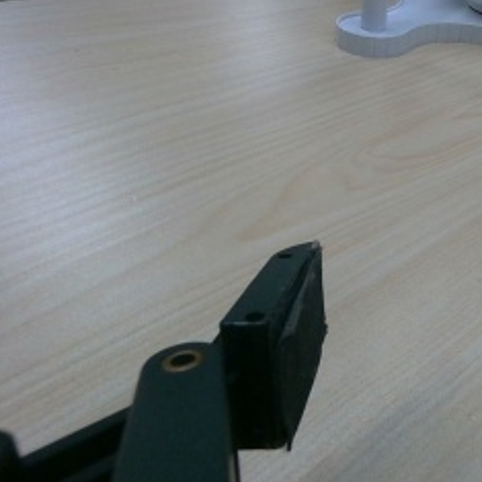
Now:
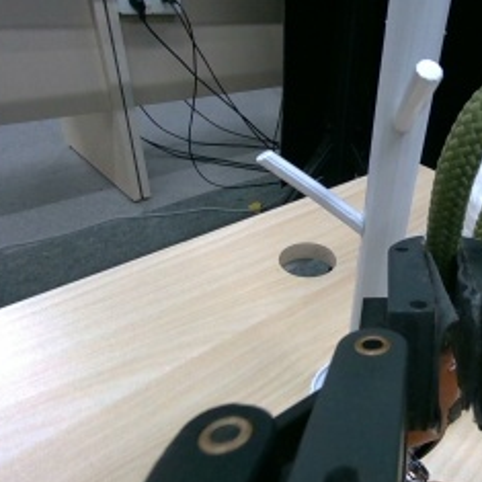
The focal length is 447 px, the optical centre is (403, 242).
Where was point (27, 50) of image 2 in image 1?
out of view
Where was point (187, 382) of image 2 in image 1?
[247, 24]
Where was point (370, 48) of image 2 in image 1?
out of view
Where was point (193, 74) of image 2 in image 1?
out of view
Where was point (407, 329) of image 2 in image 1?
on the gripper
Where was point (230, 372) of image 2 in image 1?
[279, 23]
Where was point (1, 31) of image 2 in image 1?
out of view
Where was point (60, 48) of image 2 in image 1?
out of view
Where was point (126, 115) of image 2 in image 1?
out of view
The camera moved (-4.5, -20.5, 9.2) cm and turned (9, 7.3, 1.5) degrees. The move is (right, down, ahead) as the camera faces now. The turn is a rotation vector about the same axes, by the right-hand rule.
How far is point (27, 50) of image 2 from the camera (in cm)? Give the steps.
Same point in image 1: out of view, so can't triangulate
Depth by eye: about 120.7 cm
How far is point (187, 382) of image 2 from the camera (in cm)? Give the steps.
Same point in image 1: (247, 24)
Lens distortion: small
Without the rotation = (247, 24) rotated by (-9, -7.3, -1.5) degrees = (187, 101)
Disparity in y = 101 - 382 = -281 px
Pixels from centre = 101 - 242 = -141 px
Depth = (focal length * move down - pixels from centre * move ahead) / disparity = (447 * (-20.5) - (-141) * 9.2) / (-281) = (-9163.5 - (-1297.2)) / (-281) = -7866.3 / (-281) = 28.0 cm
